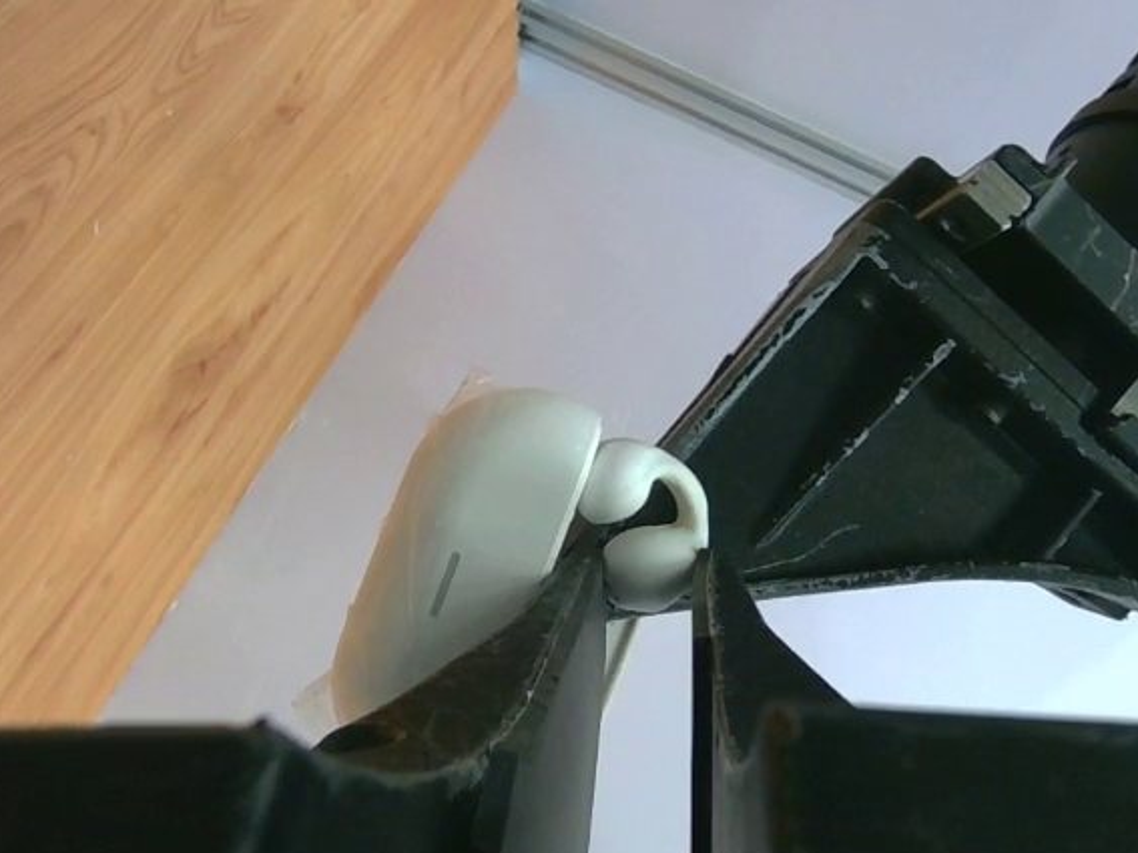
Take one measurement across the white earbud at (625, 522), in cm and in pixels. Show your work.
Physical span ≈ 2.1 cm
Edges: (579, 506), (700, 549)
Apparent span = √((700 - 579)² + (549 - 506)²) = 128 px
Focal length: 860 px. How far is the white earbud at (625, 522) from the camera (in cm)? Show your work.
Distance = focal length · physical span / apparent span = 860 · 2.1 / 128 = 14.1 cm
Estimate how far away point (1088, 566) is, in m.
0.152
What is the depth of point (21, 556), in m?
0.440
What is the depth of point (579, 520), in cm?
14.2
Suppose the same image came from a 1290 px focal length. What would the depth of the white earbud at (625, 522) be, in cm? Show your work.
Distance = focal length · physical span / apparent span = 1290 · 2.1 / 128 = 21.2 cm
